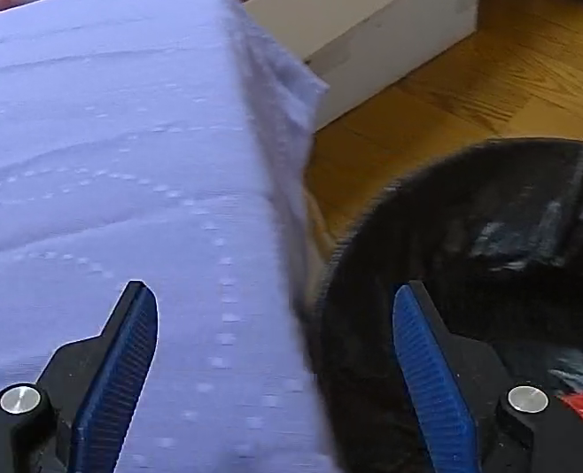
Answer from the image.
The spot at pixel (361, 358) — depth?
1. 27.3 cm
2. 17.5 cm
1
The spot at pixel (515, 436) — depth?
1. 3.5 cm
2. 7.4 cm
2
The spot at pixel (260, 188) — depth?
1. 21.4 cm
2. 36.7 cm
1
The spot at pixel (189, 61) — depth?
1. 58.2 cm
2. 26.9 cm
2
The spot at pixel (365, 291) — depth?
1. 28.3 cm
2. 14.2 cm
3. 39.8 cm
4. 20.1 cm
1
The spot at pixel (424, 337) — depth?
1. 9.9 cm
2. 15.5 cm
1
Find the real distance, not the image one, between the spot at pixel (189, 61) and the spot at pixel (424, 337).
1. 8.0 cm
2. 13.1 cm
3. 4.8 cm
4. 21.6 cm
4
